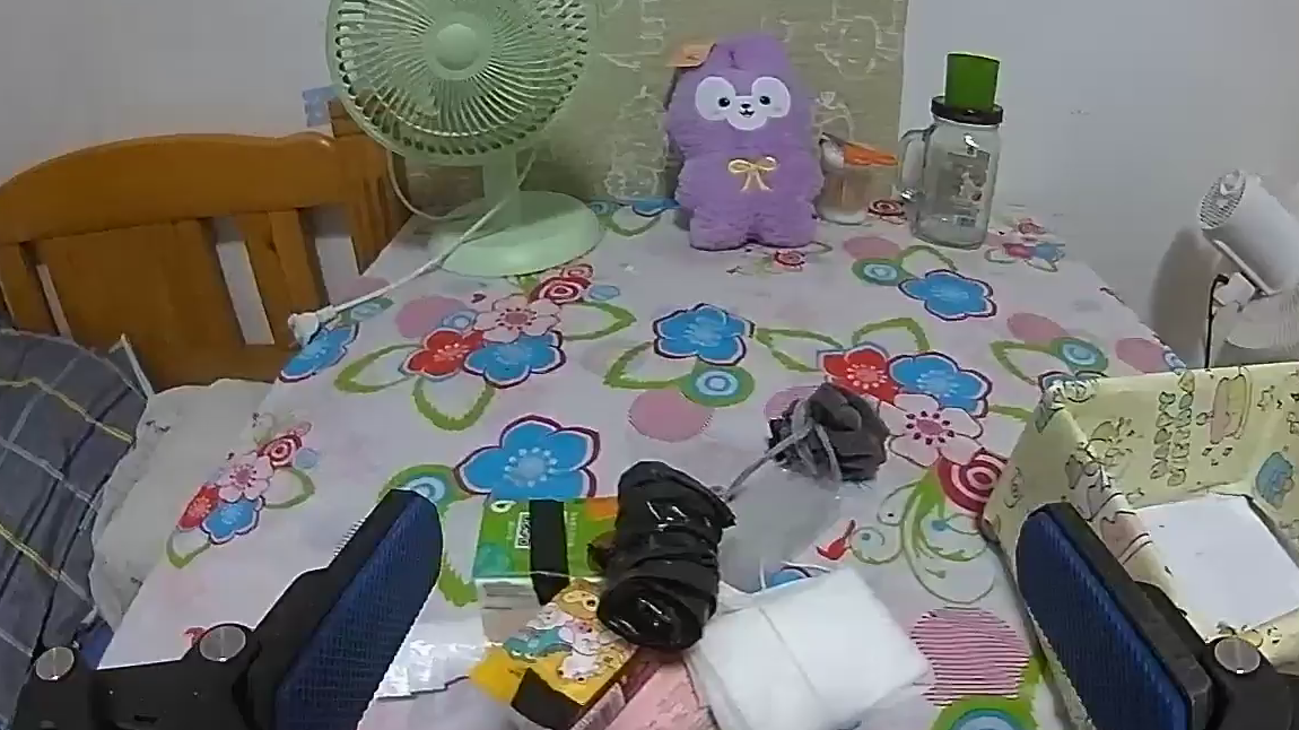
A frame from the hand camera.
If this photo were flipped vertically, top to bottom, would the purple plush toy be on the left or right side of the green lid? left
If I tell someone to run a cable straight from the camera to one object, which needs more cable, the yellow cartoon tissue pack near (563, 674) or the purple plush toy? the purple plush toy
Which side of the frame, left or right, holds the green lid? right
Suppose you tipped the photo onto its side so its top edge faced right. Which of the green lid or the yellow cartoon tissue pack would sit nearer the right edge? the green lid
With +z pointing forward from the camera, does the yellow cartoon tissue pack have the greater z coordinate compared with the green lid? no
